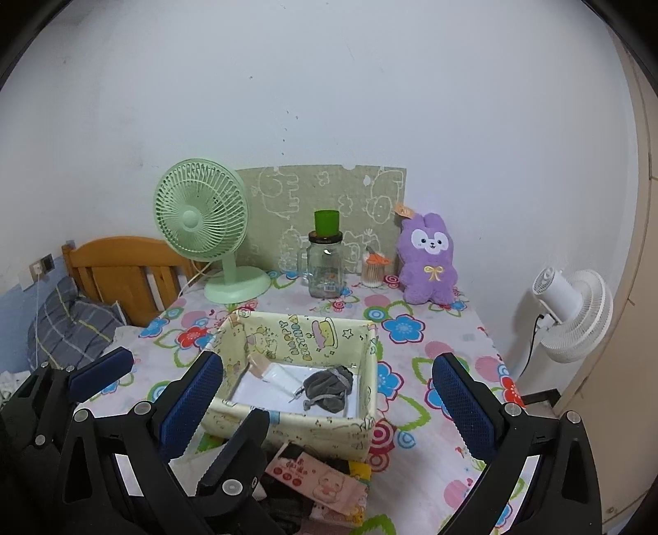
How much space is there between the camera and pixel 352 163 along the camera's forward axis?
21.91 inches

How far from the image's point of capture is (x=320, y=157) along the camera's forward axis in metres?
0.557

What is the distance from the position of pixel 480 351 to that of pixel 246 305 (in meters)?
0.484

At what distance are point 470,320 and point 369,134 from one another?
475mm

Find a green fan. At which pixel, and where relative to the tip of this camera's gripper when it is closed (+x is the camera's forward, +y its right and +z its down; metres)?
(202, 222), offset (0.287, -0.230, -0.145)

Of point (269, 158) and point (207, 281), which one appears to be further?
point (207, 281)

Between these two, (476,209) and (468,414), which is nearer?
(468,414)

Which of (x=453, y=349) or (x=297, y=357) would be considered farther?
(x=453, y=349)

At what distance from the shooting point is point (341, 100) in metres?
0.485

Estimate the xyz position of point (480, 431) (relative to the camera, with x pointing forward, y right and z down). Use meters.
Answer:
(0.062, 0.050, 0.049)

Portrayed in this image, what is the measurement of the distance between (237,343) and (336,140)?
0.490m

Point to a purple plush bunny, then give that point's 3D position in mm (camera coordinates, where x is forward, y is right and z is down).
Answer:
[430, 259], at (512, 222, -48)

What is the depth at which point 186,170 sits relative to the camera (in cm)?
37.9

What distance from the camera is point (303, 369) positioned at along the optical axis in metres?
0.349

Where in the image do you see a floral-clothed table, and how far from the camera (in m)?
(436, 329), 0.446 m

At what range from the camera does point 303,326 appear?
328 mm

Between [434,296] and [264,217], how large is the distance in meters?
0.464

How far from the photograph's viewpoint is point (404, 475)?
21.0 centimetres

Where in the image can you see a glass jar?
(325,268)

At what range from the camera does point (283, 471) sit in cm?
18.8

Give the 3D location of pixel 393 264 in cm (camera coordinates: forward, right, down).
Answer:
(65.7, 17.6, -4.6)

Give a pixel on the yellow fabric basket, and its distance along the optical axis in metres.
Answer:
(288, 428), 0.200 metres
